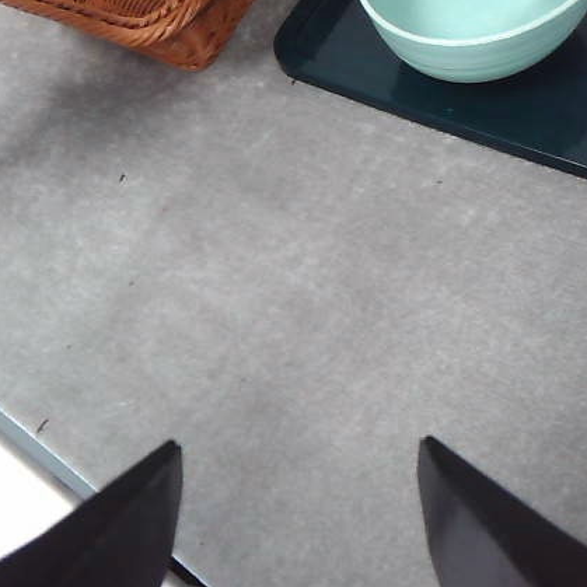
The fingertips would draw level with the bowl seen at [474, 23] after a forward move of 28.2 cm.
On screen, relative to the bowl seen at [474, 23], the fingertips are lower.
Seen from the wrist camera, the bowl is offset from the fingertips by 9.8 cm right.
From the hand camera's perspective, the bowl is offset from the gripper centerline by 9.2 cm up.
